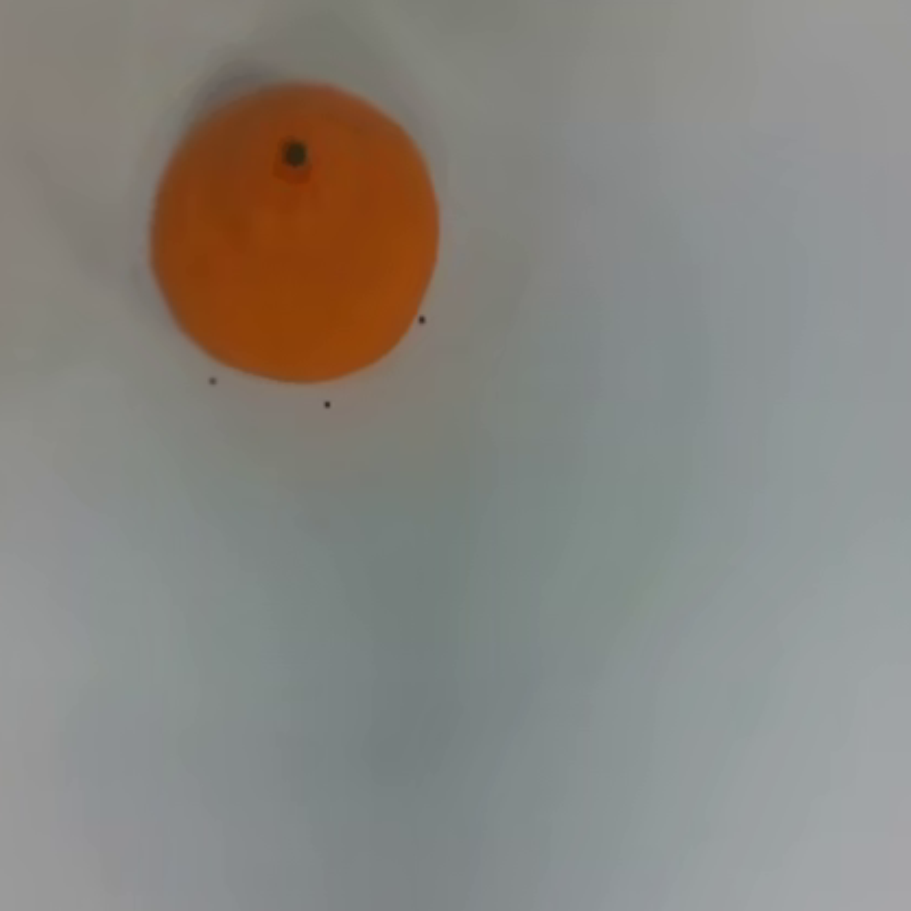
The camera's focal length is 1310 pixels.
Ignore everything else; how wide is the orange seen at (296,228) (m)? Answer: 0.080
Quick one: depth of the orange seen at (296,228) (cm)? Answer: 33.2
